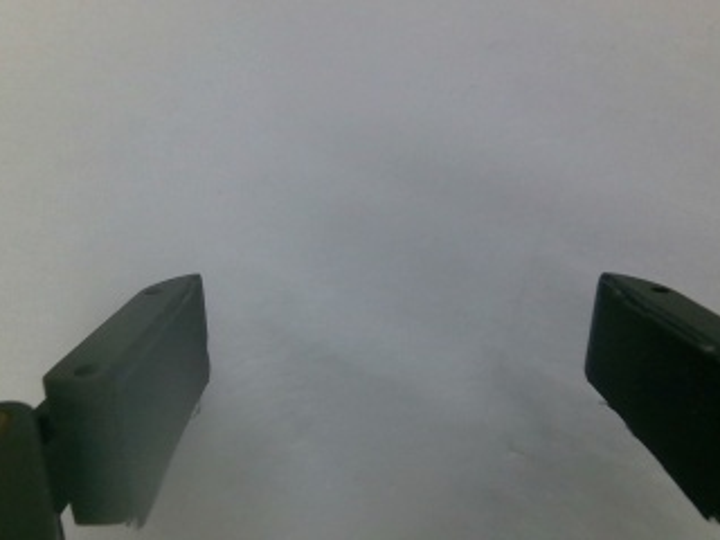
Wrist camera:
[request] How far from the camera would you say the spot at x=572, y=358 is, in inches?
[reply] 5 in.
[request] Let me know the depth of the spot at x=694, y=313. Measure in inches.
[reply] 3 in.
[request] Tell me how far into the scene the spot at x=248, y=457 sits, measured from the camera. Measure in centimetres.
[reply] 11 cm.
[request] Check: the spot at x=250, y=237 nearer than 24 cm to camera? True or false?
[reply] True.
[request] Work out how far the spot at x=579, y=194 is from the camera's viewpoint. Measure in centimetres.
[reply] 15 cm.
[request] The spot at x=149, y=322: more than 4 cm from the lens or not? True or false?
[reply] True.
